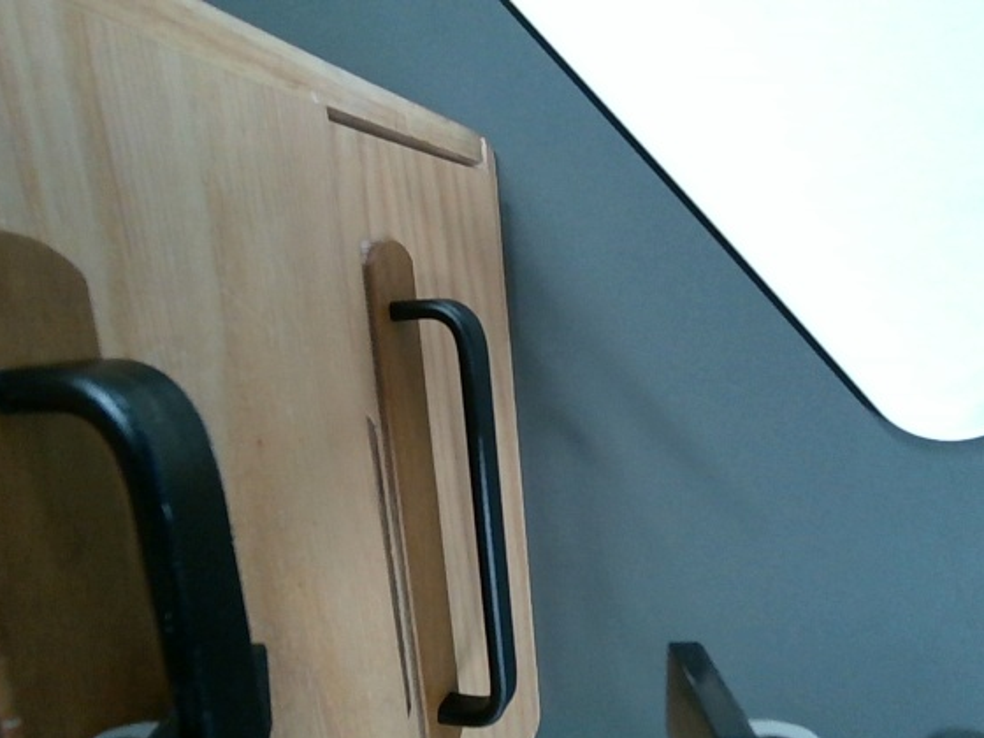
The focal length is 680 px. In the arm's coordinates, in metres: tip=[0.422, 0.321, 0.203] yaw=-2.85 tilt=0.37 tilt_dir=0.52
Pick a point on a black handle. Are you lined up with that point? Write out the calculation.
Black handle: pixel (463, 710)
Spot straight below the gripper: (637, 437)
Gap right in the image ≈ -0.043 m
Gap up in the image ≈ -0.085 m
Image right, in the arm's axes = (cos(yaw), sin(yaw)) = (cos(-2.85), sin(-2.85)) = (-0.958, -0.287)
Image up, in the arm's axes = (-sin(yaw), cos(yaw)) = (0.287, -0.958)
Move = gap right × image right + gap up × image up = -0.043 × (-0.958, -0.287) + (-0.085) × (0.287, -0.958) = (0.017, 0.094) m
Target = tip + move = (0.422, 0.321) + (0.017, 0.094) = (0.439, 0.415) m
Length of the move = √(0.017² + 0.094²) = 0.096 m
Lined up (within 0.02 m)? 0.096 ≥ 0.02, so no
